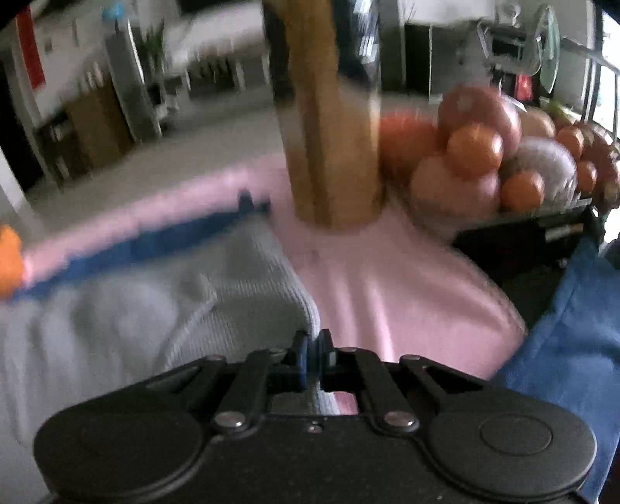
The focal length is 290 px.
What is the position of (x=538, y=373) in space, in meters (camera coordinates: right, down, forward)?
(0.133, 0.064, 0.126)

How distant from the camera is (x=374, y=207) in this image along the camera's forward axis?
24.5cm

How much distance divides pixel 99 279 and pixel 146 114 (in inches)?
80.51

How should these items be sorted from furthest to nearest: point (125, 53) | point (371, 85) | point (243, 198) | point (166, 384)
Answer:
point (125, 53) → point (243, 198) → point (371, 85) → point (166, 384)

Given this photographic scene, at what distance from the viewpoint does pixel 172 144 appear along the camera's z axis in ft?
5.38

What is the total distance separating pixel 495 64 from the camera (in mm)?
1136

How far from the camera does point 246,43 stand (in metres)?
1.50

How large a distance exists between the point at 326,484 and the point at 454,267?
19.2cm

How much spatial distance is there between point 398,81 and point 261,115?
1.03 metres

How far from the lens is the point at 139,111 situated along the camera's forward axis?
1.58 m

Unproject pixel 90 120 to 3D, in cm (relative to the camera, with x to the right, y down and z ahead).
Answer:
(-158.4, -103.0, 136.5)

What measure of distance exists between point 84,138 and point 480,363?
2.42 metres

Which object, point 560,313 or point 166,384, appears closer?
point 166,384

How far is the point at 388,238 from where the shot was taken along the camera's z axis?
0.23m

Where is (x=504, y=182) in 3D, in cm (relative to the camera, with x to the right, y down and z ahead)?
(15.1, -6.8, 18.8)

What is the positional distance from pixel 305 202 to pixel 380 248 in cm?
7.4

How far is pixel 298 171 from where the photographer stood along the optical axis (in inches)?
8.80

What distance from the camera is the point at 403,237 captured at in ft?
0.74

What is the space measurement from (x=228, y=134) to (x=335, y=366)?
1755 millimetres

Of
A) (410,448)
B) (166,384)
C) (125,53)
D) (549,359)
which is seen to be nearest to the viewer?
(410,448)

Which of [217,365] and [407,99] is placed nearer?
[217,365]

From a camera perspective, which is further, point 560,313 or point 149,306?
point 149,306

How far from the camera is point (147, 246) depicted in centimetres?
26.0
